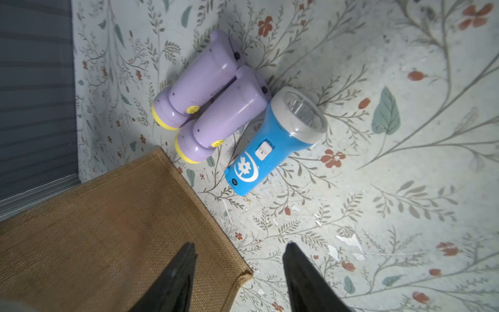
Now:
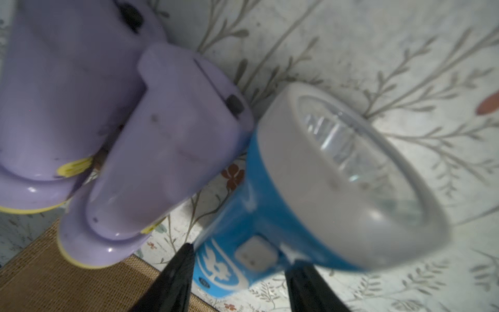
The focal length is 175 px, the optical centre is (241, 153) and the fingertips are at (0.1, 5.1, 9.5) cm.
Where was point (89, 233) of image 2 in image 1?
[193, 138]
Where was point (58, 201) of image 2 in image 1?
[178, 124]
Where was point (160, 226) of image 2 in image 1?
[212, 161]
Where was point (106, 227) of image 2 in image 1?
[200, 137]
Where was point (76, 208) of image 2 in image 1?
[189, 126]
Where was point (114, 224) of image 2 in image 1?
[205, 135]
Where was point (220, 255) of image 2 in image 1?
[247, 157]
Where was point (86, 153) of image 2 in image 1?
[201, 103]
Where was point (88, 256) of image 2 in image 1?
[188, 148]
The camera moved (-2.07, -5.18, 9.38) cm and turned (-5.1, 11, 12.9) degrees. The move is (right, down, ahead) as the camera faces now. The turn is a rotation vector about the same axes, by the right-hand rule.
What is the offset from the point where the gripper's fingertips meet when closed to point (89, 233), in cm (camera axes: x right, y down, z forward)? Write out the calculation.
Same point in image 1: (193, 138)
Lens distortion: small
Without the rotation = (193, 138) rotated by (5.1, -11, -12.9) degrees = (150, 137)
Disparity in y = 137 − 233 = -96 px
Pixels from centre = 137 − 153 = -16 px
Depth = (focal length × move down − pixels from centre × move ahead) ÷ disparity = (175 × (-5.18) − (-16) × 9.38) ÷ (-96) = (-906.5 − (-150.08)) ÷ (-96) = -756.42 ÷ (-96) = 7.9 cm
Right of the camera ≈ -6.9 cm
Down from the camera ≈ 3.4 cm
From the fingertips = (right, down, depth) − fingertips = (-6.9, 3.4, 7.9) − (0.1, 5.1, 9.5) = (-7.0, -1.7, -1.6) cm
Is that point where the fingertips would close? no
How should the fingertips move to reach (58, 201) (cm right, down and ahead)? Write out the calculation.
Same point in image 1: (178, 124)
Lens distortion: small, but non-square pixels can throw off triangulation
Estimated depth ≈ 9.6 cm
Right of the camera = (x − centre x) × depth ÷ focal length = (58 − 241) × 9.6 ÷ 175 = -10.0 cm
Down from the camera = (y − centre y) × depth ÷ focal length = (201 − 153) × 9.6 ÷ 175 = 2.6 cm
From the fingertips = (right, down, depth) − fingertips = (-10.0, 2.6, 9.6) − (0.1, 5.1, 9.5) = (-10.1, -2.5, 0.1) cm
Is that point where the fingertips would close? no
